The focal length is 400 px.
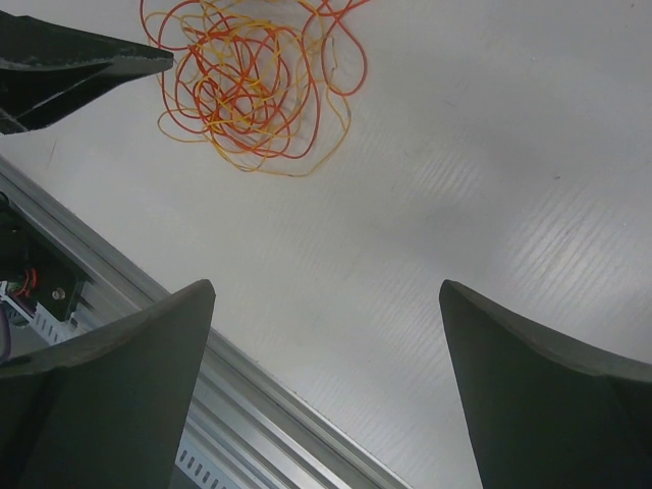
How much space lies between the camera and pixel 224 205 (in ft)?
1.14

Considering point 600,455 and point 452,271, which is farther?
point 452,271

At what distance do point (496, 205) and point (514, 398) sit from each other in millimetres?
204

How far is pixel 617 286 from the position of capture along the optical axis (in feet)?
0.83

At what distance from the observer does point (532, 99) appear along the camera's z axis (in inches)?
10.07

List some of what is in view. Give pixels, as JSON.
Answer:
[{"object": "cables", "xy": [245, 88]}]

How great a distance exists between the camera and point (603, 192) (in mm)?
249

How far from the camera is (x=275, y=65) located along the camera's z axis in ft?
1.02

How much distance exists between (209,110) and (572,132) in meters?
0.27

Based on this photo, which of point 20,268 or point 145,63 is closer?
point 145,63

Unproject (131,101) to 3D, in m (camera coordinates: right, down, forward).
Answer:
(-0.187, -0.131, 0.370)

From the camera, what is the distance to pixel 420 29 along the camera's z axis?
0.897 feet

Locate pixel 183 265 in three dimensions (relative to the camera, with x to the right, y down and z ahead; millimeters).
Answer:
(-139, 23, 374)

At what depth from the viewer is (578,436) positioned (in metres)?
0.07

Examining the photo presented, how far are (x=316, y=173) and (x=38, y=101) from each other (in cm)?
18.6

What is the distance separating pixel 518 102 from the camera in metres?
0.26

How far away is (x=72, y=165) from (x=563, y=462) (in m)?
0.48

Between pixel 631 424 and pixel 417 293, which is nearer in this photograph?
pixel 631 424
